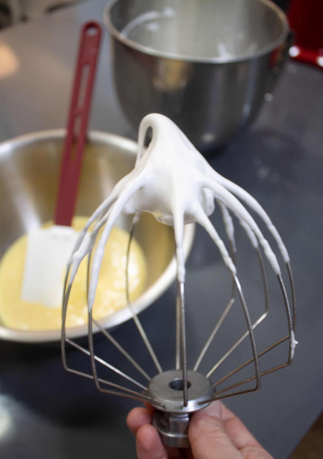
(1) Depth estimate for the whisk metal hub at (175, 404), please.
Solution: About 9.8 in.
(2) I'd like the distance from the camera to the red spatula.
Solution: About 17.4 in.
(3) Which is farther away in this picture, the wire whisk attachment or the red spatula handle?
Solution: The red spatula handle.
